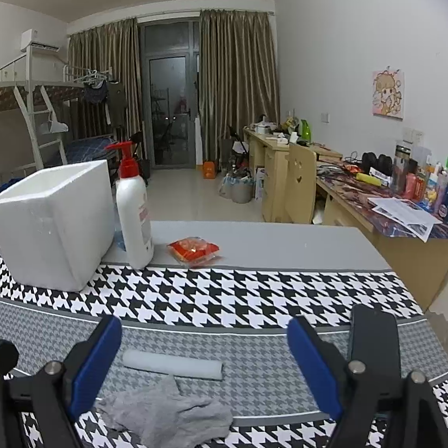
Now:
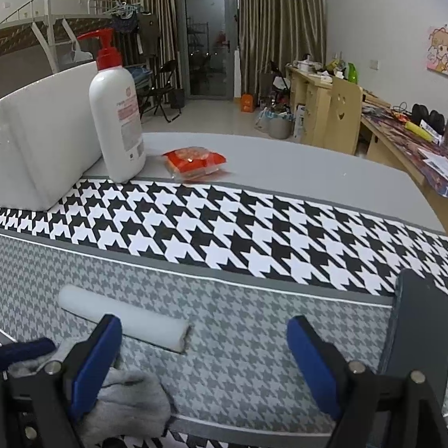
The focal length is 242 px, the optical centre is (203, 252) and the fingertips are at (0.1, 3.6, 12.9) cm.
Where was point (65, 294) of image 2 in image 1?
[129, 356]
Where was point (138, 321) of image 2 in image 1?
[189, 366]
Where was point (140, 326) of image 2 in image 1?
[191, 369]
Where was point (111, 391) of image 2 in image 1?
[193, 412]
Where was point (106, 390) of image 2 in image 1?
[189, 412]
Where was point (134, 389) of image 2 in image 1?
[207, 408]
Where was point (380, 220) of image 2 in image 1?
[335, 274]
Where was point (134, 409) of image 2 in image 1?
[212, 421]
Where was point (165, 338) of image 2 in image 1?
[210, 373]
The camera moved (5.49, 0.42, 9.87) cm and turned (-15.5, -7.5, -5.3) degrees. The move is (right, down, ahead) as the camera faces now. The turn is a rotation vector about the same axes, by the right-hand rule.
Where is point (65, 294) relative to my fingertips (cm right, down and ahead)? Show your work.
Match in image 1: (129, 356)
Lens distortion: too large to triangulate
Depth by eye ≈ 16.7 cm
Right of the camera ≈ -10.9 cm
Down from the camera ≈ 3.3 cm
From the fingertips = (right, down, depth) - fingertips = (-10.9, 3.3, 16.7) - (0.1, 3.6, 12.9) = (-11.0, -0.3, 3.8) cm
Between the fingers? no
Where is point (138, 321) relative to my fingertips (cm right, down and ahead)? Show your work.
Match in image 1: (189, 366)
Lens distortion: significant, but it mostly cancels in the depth
Corrected for the turn = (189, 366) rotated by (15.5, 7.5, 5.3) degrees = (214, 293)
Parallax in x = 214 - 138 = 76 px
Pixels from centre = 214 - 203 = 11 px
Depth = (focal length * move right - pixels from centre * move ahead) / parallax = (242 * 5.49 - 11 * 9.87) / 76 = (1328.58 - 108.57) / 76 = 1220.01 / 76 = 16.1 cm
Right of the camera ≈ -4.5 cm
Down from the camera ≈ 4.9 cm
From the fingertips = (right, down, depth) - fingertips = (-4.5, 4.9, 16.1) - (0.1, 3.6, 12.9) = (-4.6, 1.3, 3.2) cm
Between the fingers? no
